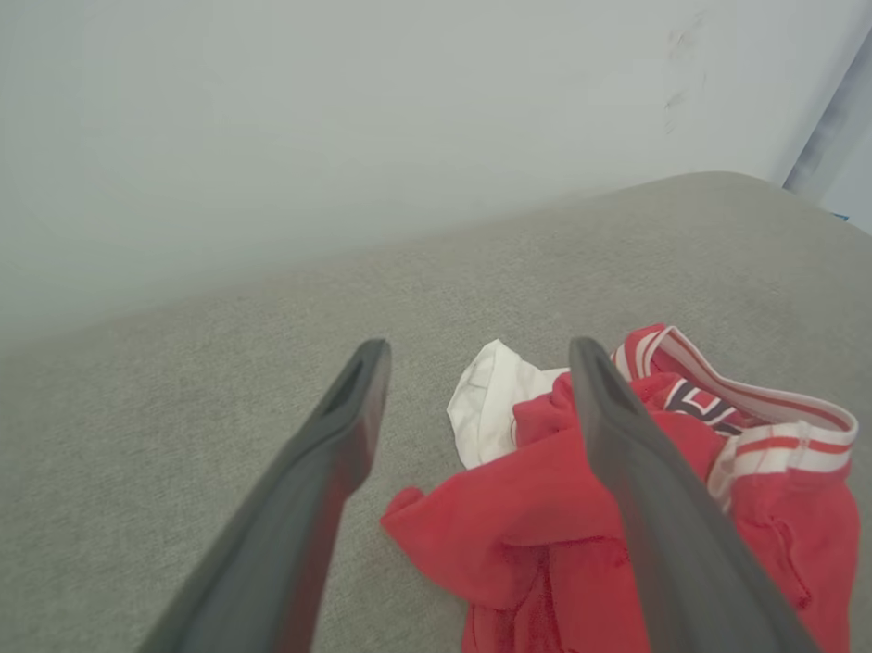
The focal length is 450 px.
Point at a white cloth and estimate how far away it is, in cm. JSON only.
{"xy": [501, 381], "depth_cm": 26.5}
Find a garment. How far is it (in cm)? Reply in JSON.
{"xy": [510, 535], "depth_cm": 16.7}
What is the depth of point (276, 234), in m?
0.52
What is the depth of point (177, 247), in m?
0.47
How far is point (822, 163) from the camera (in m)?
1.01
